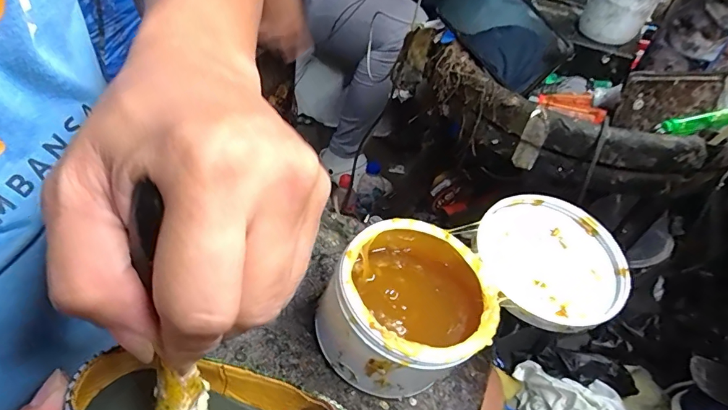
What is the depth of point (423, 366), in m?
0.280
